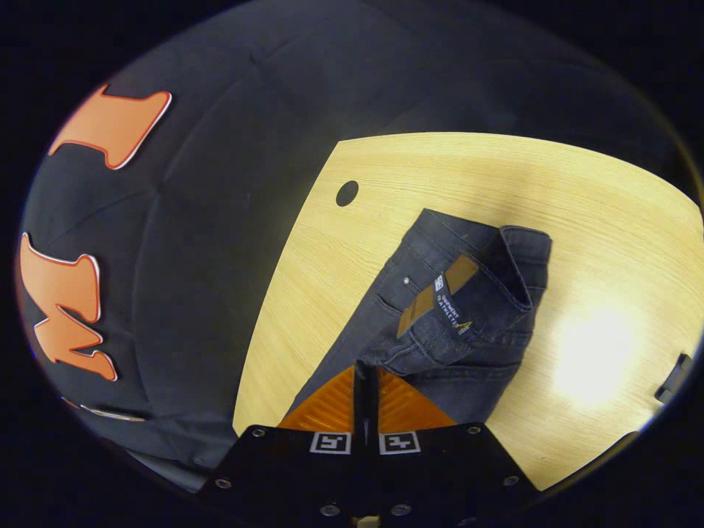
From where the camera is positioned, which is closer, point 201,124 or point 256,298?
point 201,124

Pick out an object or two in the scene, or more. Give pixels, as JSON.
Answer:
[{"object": "white label", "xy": [440, 284]}]

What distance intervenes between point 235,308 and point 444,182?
49.5 centimetres

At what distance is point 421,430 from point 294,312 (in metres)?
0.40

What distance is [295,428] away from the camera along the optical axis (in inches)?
2.68

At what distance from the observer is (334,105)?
424mm

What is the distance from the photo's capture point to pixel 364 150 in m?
0.42

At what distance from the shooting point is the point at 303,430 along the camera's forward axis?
0.222 feet

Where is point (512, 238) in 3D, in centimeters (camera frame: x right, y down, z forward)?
(14.9, -2.8, 18.0)

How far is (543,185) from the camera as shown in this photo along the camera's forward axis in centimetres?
17.0

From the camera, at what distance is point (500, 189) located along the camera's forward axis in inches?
8.18

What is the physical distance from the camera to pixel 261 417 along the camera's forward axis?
0.45 metres

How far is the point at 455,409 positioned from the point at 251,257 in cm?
46.6

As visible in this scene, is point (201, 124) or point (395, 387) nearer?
point (395, 387)

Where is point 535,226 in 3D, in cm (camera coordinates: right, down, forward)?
(17.6, -4.2, 17.2)

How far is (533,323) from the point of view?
0.500 feet

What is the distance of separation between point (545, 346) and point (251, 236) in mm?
506

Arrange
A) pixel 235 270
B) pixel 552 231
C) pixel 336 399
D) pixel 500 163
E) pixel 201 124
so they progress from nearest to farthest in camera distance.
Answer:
pixel 336 399, pixel 552 231, pixel 500 163, pixel 201 124, pixel 235 270
